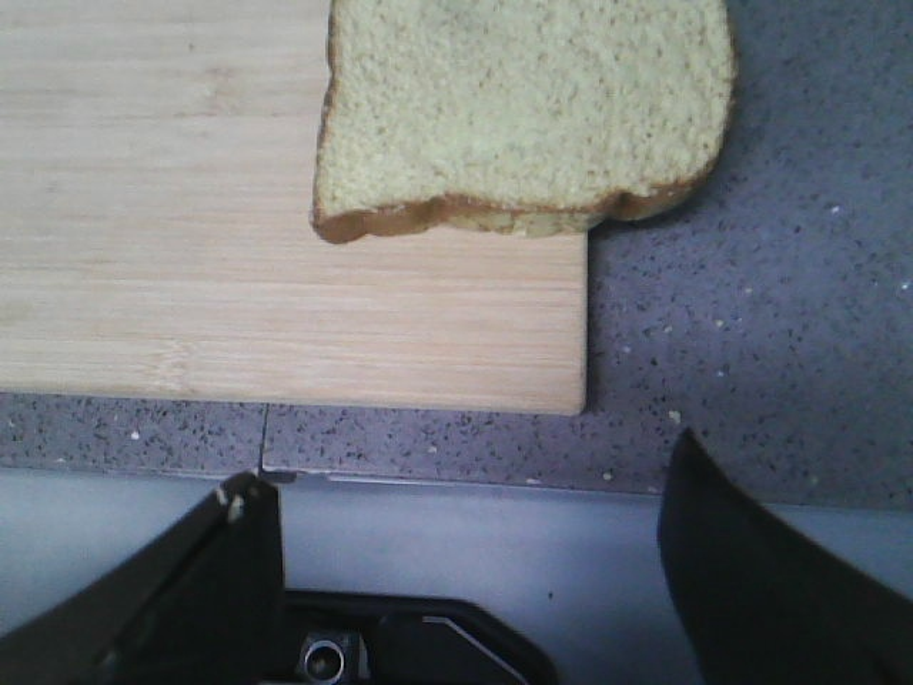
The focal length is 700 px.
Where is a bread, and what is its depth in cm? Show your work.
Position in the image: (534, 117)
Endpoints: (323, 121), (726, 121)
Size in pixels = 726 - 323 = 403 px
True size ≈ 13.6 cm
Depth = focal length · true size / size in pixels = 700 · 13.6 / 403 = 23.6 cm
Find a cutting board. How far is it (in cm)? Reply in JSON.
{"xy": [166, 270], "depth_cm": 25.7}
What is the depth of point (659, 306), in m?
0.249
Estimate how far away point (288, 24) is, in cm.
28.1
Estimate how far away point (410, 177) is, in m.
0.238
